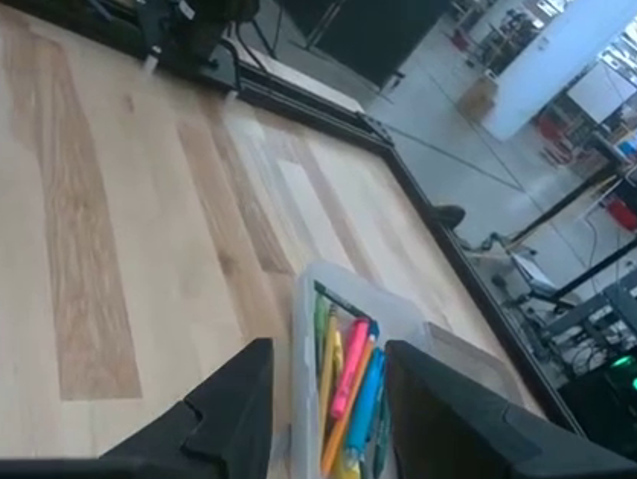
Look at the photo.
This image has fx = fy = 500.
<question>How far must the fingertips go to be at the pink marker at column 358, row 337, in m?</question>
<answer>~0.324 m</answer>
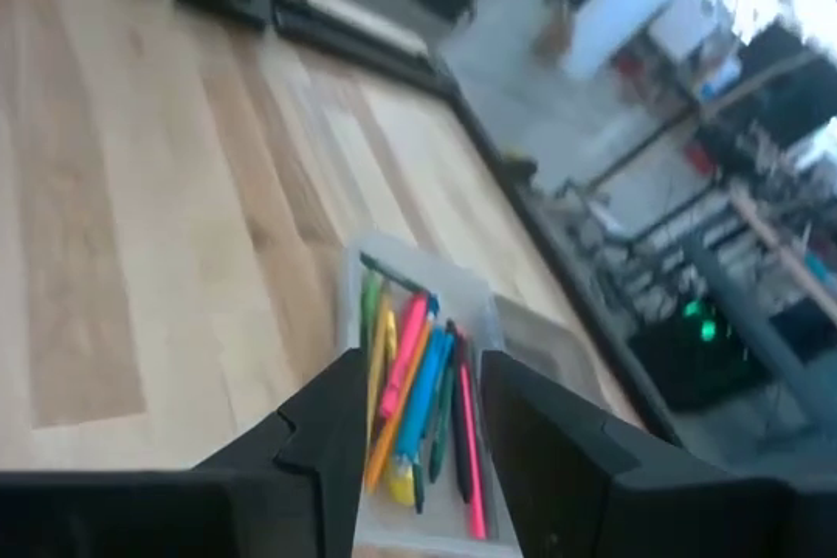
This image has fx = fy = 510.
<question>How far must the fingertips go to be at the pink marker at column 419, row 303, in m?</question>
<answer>~0.285 m</answer>
